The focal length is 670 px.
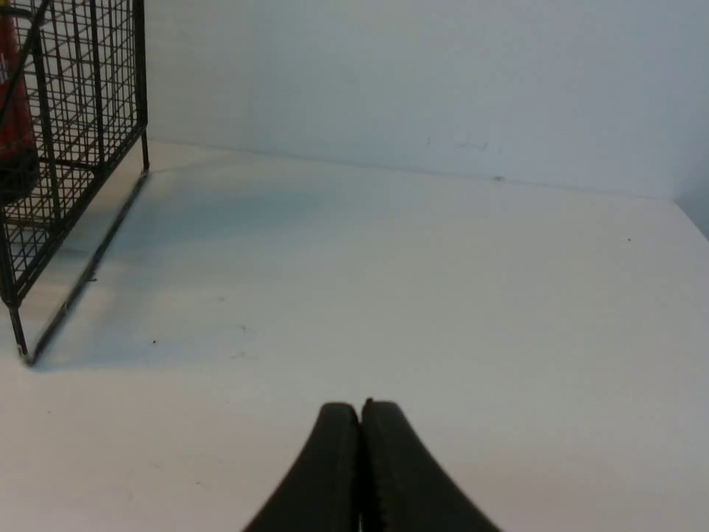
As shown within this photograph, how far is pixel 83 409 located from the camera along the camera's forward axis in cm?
30.6

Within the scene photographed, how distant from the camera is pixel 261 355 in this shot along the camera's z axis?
35.4cm

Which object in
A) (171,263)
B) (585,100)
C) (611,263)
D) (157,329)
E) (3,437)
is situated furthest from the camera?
(585,100)

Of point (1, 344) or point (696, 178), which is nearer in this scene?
point (1, 344)

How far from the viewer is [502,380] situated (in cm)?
36.1

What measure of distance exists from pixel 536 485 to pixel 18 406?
238mm

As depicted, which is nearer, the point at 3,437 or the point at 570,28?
the point at 3,437

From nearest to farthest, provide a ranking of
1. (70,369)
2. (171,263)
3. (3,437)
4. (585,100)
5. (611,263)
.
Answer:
(3,437), (70,369), (171,263), (611,263), (585,100)

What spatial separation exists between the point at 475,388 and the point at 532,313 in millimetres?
88

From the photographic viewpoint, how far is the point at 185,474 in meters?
0.282

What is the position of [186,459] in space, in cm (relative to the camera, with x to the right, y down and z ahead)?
(-7.3, 8.4, 28.9)

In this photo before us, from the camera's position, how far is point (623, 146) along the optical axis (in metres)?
0.567

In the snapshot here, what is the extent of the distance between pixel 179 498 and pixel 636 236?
0.405 m

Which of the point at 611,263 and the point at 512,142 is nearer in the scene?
the point at 611,263

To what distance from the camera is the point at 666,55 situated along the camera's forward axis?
0.525 m

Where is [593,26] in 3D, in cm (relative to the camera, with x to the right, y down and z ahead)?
(17.9, -18.0, 51.5)

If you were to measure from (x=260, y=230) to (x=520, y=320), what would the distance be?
0.186 meters

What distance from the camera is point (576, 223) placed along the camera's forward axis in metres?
0.534

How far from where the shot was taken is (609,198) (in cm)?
58.0

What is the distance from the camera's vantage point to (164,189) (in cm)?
50.3

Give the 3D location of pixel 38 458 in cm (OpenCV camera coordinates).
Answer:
(-13.3, 8.1, 28.0)

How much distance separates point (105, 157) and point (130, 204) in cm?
4.4

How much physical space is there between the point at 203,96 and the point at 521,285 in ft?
0.981
